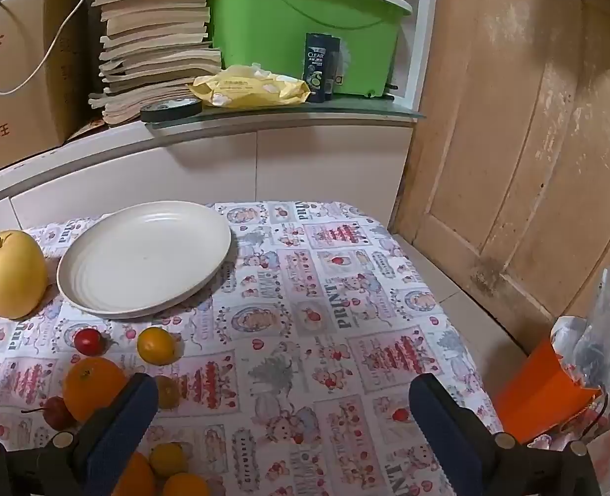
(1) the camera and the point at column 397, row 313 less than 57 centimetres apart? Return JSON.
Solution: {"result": true}
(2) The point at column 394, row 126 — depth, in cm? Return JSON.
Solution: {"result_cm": 66.7}
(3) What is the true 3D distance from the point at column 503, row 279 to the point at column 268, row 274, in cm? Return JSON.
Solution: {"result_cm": 75.2}
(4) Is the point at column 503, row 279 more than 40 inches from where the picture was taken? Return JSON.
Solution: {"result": false}
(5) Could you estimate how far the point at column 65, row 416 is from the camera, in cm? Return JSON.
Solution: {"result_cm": 14.0}
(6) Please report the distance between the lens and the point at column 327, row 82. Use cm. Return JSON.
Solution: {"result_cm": 49.8}
